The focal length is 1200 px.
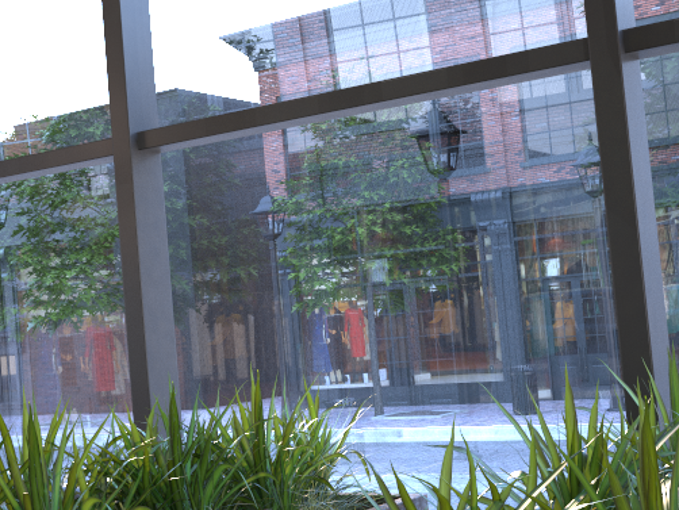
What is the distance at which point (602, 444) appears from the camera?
9.41 feet

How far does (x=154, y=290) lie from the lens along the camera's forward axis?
5023mm

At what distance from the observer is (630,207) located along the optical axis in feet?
12.9

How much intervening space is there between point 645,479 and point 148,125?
11.0ft

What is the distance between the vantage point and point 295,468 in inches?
150

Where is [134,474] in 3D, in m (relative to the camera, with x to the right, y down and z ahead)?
(-0.58, 0.62, 3.35)

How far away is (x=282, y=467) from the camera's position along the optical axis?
3.70 metres

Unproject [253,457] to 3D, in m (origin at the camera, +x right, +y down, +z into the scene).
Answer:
(-0.27, 0.63, 3.69)

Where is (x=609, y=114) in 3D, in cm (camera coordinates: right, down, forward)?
(86, -45, 395)

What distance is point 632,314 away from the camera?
3914mm

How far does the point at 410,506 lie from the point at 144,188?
301 cm

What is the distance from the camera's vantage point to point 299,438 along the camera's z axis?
169 inches

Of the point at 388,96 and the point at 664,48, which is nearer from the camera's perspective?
the point at 664,48

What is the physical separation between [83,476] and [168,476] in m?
0.27

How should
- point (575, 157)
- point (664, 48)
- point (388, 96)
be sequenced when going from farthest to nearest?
point (575, 157) > point (388, 96) > point (664, 48)

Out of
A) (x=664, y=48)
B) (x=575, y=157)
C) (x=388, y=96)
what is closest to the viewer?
(x=664, y=48)

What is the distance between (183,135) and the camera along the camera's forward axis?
4.90 metres

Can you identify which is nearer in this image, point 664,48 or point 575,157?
point 664,48

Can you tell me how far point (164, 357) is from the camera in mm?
5032

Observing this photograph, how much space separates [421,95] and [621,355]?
1171mm

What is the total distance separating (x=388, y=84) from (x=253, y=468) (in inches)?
59.6

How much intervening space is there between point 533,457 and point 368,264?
17.8 metres
